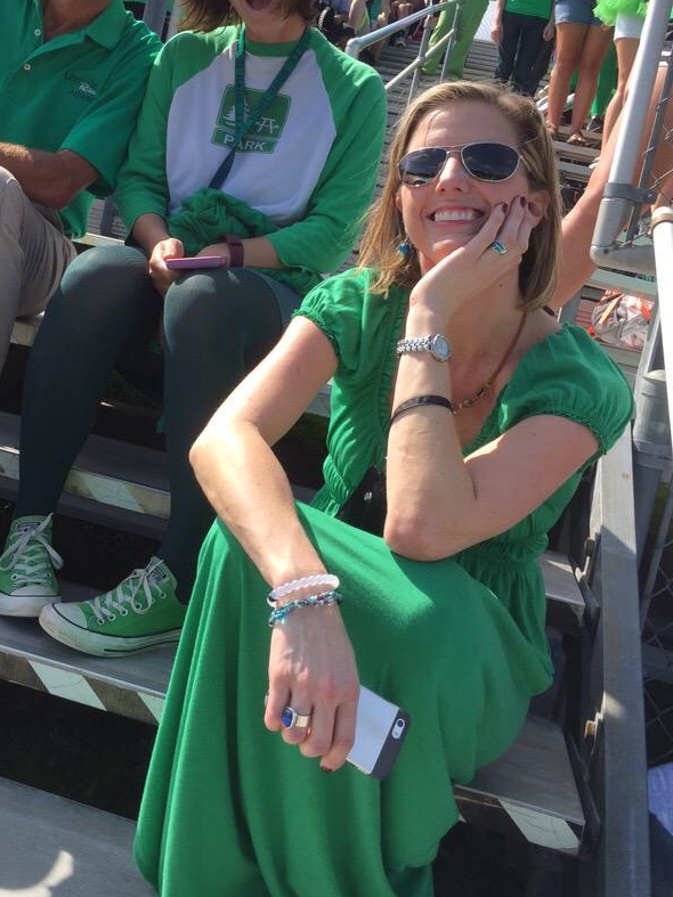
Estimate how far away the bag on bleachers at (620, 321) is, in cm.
371.1
